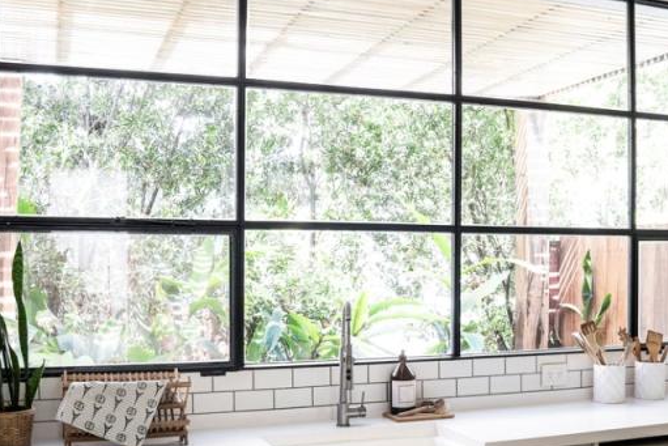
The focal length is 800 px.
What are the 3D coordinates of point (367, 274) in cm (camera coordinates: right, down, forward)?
(16, 23, 359)

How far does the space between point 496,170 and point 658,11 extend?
113 centimetres

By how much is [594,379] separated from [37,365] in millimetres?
2284

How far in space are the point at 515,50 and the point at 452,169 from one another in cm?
74

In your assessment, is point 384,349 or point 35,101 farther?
point 384,349

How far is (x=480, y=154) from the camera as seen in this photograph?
3.72 meters

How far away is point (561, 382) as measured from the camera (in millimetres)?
3467

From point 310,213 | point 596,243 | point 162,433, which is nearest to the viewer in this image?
point 162,433

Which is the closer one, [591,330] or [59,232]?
[59,232]

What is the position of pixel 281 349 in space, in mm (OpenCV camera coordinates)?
(-237, 587, 3702)

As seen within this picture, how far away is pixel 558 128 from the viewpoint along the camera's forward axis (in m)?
3.73

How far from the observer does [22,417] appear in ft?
8.66

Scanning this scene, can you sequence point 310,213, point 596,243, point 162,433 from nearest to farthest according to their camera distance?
point 162,433, point 310,213, point 596,243

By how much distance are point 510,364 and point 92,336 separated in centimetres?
169

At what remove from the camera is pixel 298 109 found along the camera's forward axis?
129 inches

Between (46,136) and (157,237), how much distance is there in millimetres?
512

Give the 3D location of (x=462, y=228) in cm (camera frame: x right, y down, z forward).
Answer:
(54, 2, 334)

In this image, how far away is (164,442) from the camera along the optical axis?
9.01 ft

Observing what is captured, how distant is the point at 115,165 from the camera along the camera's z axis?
3.03m

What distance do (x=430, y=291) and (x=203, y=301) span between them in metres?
1.10

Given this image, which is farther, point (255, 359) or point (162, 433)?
point (255, 359)

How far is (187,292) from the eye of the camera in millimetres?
3045

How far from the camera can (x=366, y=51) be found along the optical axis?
11.5 ft
